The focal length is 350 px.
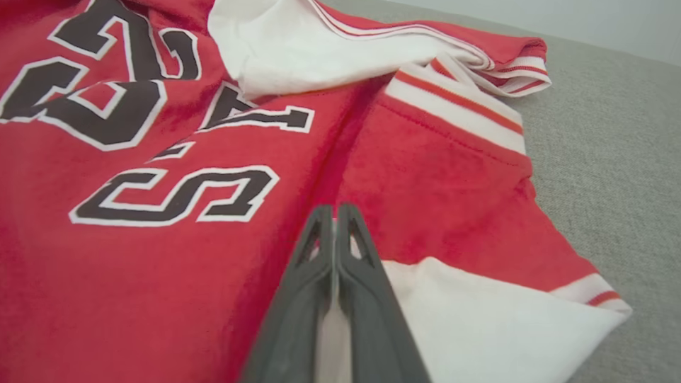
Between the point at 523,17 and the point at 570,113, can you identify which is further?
the point at 523,17

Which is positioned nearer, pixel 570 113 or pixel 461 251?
pixel 461 251

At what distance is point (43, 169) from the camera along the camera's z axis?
126 mm

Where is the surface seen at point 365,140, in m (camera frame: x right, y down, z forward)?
(0.010, -0.020, 0.134)

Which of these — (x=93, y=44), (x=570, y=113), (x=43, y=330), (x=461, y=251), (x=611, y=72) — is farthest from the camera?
(x=611, y=72)

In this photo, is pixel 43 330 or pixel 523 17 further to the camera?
pixel 523 17

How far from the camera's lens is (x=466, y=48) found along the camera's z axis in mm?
177

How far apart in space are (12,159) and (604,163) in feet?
0.880

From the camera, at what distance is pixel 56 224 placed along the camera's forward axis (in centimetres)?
11.7

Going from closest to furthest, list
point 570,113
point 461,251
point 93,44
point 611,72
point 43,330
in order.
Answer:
point 43,330 → point 461,251 → point 93,44 → point 570,113 → point 611,72

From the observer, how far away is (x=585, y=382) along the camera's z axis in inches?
4.25

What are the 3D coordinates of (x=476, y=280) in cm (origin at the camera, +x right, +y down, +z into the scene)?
(4.7, 3.1, 11.6)

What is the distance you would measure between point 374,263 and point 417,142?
0.209 ft

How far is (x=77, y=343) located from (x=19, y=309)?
0.083 feet

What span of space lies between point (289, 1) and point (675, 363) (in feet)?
0.830

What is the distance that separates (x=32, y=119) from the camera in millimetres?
139

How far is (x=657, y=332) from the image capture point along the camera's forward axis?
119 mm

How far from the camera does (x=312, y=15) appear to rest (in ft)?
0.716

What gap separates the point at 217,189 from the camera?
4.79 inches

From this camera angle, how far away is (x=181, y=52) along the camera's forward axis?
0.176 meters

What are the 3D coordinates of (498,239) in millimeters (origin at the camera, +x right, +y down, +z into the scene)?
(61, 19, 130)

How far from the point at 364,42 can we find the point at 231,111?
0.292 feet

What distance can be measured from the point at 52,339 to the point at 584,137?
24.9 centimetres
